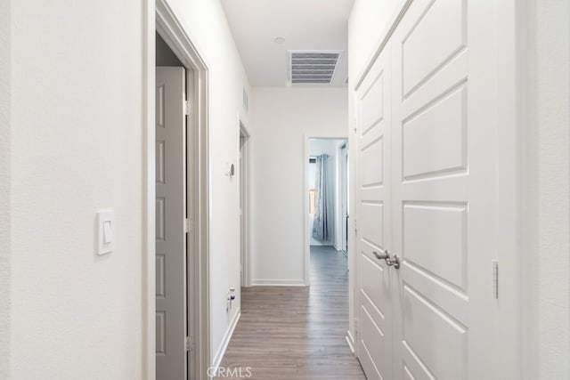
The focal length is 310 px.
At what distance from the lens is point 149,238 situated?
1.12m

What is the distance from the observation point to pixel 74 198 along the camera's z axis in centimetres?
76

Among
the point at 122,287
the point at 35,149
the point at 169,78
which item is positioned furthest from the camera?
the point at 169,78

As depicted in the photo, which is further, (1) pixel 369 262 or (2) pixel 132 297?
(1) pixel 369 262

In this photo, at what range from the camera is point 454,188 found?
0.99m

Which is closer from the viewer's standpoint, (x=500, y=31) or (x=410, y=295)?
(x=500, y=31)

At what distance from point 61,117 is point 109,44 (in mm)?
329

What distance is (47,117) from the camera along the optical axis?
67cm

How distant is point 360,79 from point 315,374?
6.85 feet

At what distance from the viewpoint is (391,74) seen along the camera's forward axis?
1563 millimetres

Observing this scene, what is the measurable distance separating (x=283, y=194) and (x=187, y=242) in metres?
2.37

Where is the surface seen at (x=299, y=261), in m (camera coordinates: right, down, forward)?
(0.20, 0.98, 4.23)

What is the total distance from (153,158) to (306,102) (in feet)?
11.1

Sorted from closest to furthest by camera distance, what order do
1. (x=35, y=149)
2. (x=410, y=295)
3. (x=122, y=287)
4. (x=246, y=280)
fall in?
(x=35, y=149)
(x=122, y=287)
(x=410, y=295)
(x=246, y=280)

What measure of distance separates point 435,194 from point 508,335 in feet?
1.68

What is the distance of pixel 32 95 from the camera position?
626 mm

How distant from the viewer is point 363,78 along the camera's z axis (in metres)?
2.13

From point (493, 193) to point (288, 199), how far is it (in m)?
3.50

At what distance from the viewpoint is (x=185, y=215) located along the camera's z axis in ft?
6.42

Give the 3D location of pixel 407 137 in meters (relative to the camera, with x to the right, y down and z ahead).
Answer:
(0.55, -0.24, 1.37)

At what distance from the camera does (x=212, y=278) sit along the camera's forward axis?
211 centimetres

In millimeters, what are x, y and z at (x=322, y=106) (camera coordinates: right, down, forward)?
(529, -1170, 4277)

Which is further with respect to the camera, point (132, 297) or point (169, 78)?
point (169, 78)
